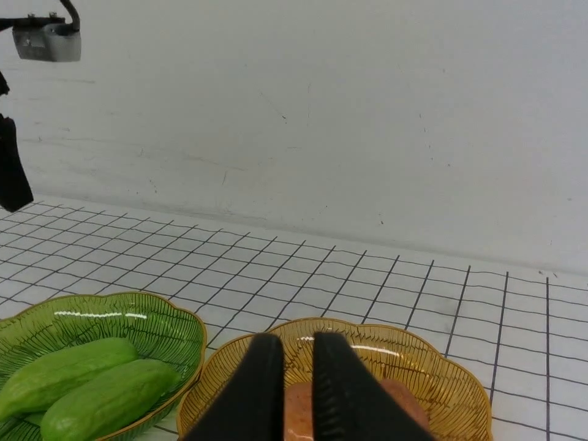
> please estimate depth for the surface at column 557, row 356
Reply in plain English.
I'd say 0.573 meters.
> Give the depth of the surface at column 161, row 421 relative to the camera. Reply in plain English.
Close to 0.479 meters.
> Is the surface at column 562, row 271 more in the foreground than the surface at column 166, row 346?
no
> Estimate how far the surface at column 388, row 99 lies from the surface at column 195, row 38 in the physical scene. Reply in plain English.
Roughly 0.292 meters.
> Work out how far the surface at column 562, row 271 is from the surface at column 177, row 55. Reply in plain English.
0.614 meters
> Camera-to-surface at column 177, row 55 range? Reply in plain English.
Estimated at 0.822 meters.
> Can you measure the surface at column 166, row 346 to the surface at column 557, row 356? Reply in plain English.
They're about 0.398 meters apart.
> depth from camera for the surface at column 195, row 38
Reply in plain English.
Depth: 0.802 meters.
